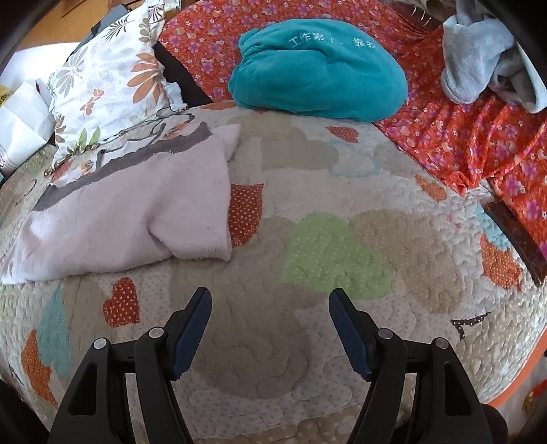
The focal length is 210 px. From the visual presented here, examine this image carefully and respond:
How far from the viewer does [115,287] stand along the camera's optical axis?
140 mm

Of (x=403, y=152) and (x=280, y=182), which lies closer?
(x=280, y=182)

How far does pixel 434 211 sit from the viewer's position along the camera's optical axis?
193mm

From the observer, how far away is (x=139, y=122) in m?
0.378

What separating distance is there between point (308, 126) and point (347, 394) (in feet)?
1.191

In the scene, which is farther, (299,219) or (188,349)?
(299,219)

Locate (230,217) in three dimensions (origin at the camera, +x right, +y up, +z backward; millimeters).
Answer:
(-38, 16, -194)

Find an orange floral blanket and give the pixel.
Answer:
(479, 137)

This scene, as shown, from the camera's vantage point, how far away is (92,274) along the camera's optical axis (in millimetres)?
146

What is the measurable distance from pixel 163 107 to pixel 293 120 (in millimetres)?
325

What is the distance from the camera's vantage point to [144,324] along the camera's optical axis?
12.3 cm

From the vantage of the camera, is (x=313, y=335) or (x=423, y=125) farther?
(x=423, y=125)

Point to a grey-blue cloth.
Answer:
(485, 51)

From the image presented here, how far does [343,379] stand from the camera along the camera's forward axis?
0.332 feet

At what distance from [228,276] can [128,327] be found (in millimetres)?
90

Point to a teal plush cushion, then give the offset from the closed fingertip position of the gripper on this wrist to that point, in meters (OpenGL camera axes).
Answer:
(318,65), offset (0.083, 0.334, -0.143)

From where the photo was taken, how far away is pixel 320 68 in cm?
27.4

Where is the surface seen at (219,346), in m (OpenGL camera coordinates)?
(-0.032, -0.070, -0.117)

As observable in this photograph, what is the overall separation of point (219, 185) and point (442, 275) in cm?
21.6

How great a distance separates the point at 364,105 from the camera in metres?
0.304
